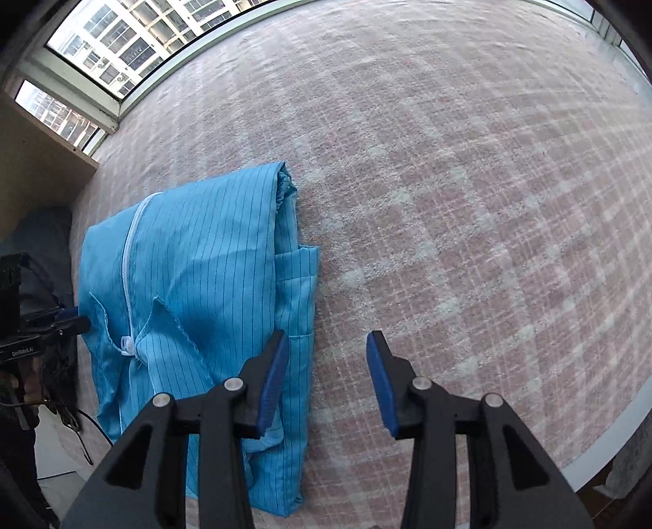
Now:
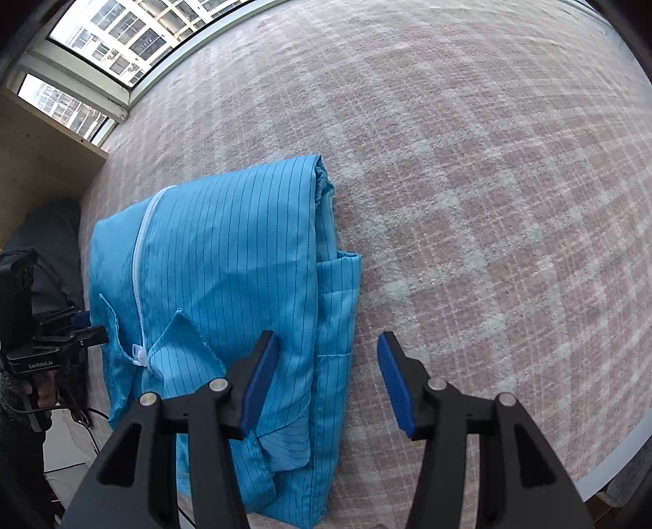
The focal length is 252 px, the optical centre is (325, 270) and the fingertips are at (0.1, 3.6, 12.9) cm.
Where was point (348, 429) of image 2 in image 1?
[315, 412]
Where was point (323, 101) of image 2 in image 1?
[293, 114]
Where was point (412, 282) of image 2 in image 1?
[367, 271]
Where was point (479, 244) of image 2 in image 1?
[430, 234]
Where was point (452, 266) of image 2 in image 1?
[404, 255]
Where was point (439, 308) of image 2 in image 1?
[393, 293]
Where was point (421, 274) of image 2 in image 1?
[375, 264]
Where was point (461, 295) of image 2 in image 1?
[414, 281]
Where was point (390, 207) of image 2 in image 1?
[348, 206]
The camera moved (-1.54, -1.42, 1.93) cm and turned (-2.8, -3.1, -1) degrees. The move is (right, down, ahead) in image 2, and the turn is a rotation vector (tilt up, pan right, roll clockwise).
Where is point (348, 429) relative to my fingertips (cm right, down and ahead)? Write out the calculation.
In image 1: (315, 412)
Lens distortion: too large to triangulate
Depth by eye ≈ 14.5 cm
Right of the camera ≈ 1.5 cm
Down from the camera ≈ 10.8 cm
From the fingertips = (right, down, depth) − fingertips = (1.5, 10.8, 14.5) − (0.1, 3.6, 12.9) = (1.4, 7.2, 1.6) cm
Between the fingers? no
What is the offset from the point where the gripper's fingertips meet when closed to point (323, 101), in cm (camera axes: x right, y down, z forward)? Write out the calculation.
In image 1: (293, 114)
Lens distortion: too large to triangulate
Depth by eye ≈ 18.0 cm
Right of the camera ≈ -0.1 cm
Down from the camera ≈ -14.5 cm
From the fingertips = (right, down, depth) − fingertips = (-0.1, -14.5, 18.0) − (0.1, 3.6, 12.9) = (-0.2, -18.1, 5.1) cm
Between the fingers? no
